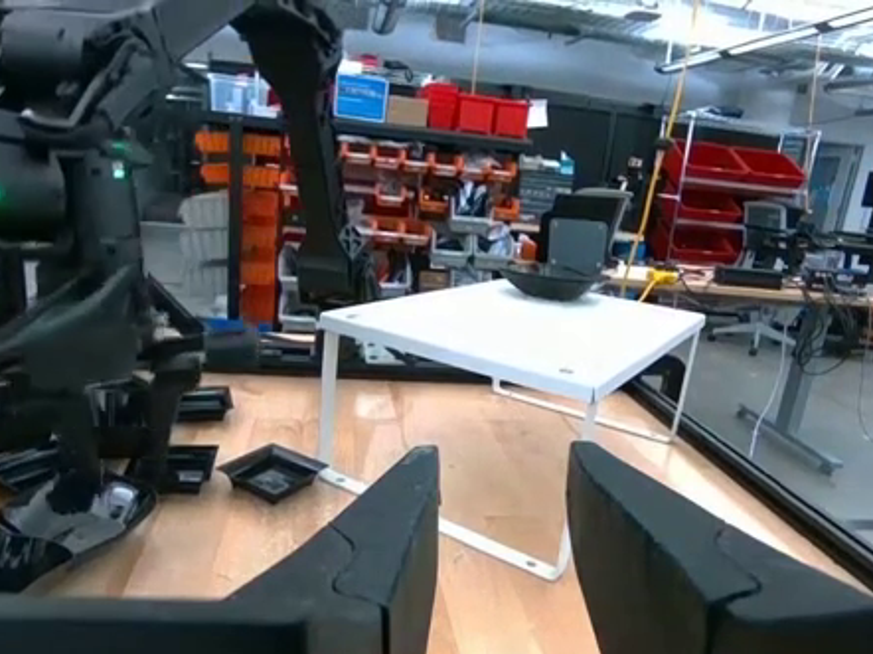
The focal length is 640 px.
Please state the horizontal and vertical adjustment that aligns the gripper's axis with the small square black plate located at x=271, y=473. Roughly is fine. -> left by 141 millimetres, then down by 209 millimetres
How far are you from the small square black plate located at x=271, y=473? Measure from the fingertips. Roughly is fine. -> ~428 millimetres
